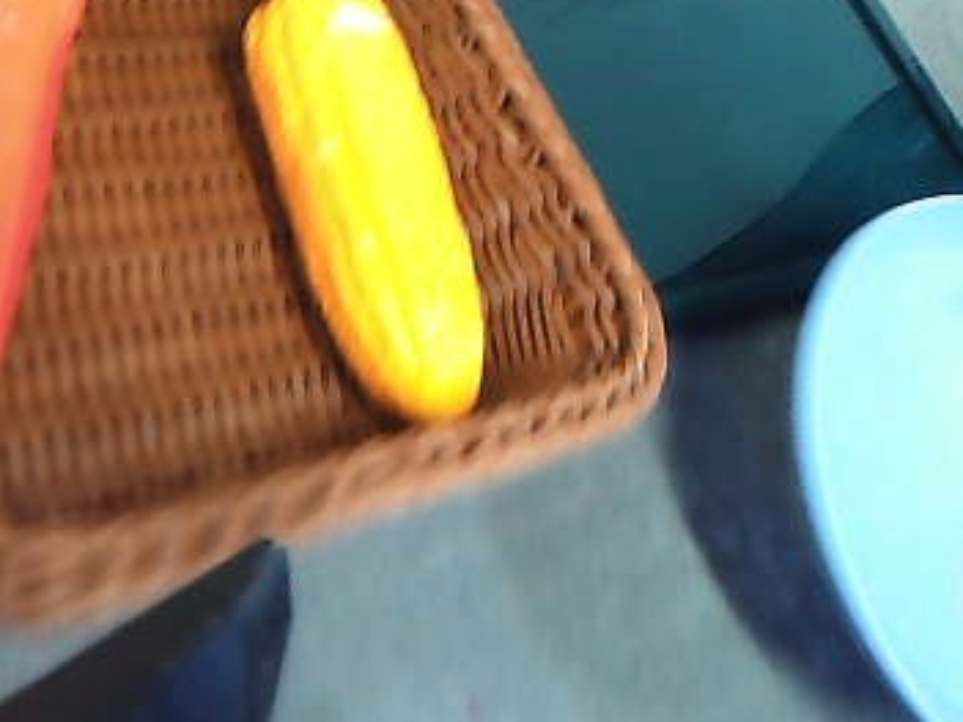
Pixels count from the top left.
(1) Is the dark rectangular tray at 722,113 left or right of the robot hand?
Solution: right
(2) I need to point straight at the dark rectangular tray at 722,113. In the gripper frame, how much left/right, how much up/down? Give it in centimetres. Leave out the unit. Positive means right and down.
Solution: 3.6, 4.9
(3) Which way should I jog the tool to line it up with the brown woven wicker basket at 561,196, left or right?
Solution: left
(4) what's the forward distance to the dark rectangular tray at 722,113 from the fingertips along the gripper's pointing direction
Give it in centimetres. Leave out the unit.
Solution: 39.6
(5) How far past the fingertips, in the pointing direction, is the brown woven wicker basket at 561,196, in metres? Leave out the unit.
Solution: 0.242
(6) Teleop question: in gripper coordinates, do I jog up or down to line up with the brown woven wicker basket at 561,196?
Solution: down
